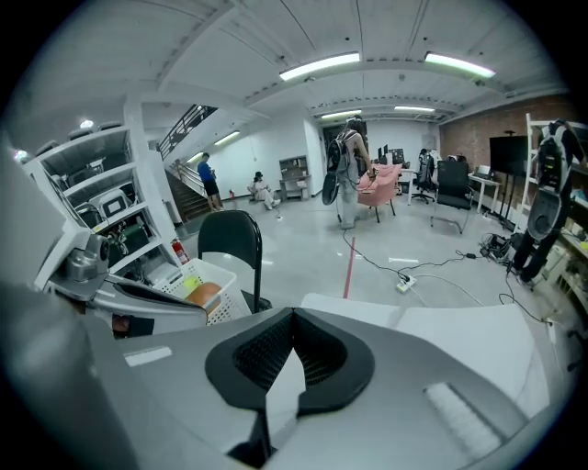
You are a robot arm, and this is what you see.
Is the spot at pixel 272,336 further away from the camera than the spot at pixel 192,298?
no
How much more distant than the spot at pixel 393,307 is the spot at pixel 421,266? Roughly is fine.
The spot at pixel 421,266 sits 614 mm further back.
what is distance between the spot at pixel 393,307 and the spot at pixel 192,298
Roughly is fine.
I get 752 mm.
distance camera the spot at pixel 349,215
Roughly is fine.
Somewhere near 1821 mm.
